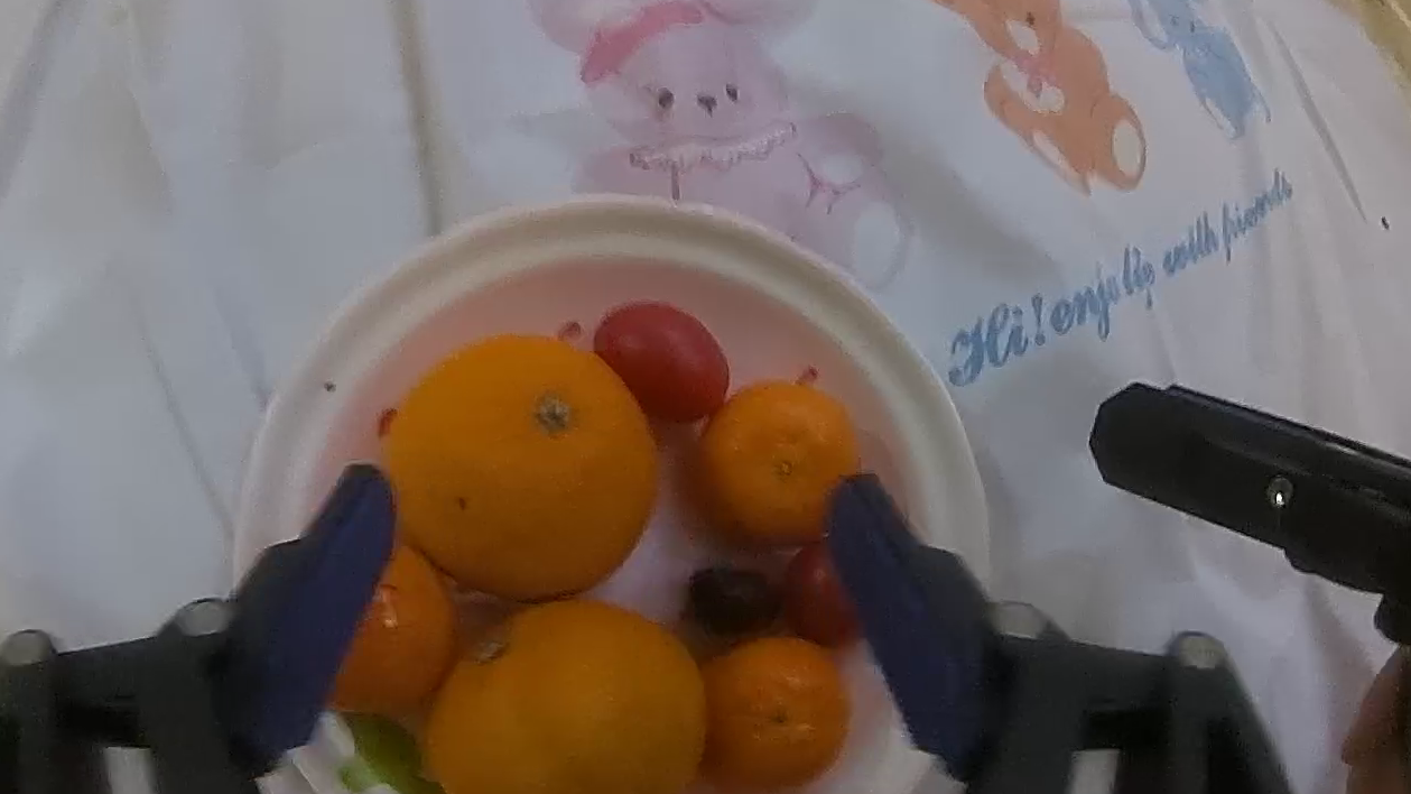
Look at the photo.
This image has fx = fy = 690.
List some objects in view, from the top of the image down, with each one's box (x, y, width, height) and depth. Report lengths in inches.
- red tomato: [594, 302, 136, 121]; 6.9 in
- large orange fruit: [386, 335, 272, 266]; 5.4 in
- large orange fruit: [695, 381, 165, 164]; 6.5 in
- red tomato: [781, 541, 80, 106]; 6.1 in
- large orange fruit: [329, 544, 128, 174]; 5.0 in
- dark brown fruit: [687, 566, 94, 70]; 6.3 in
- large orange fruit: [703, 636, 148, 156]; 5.3 in

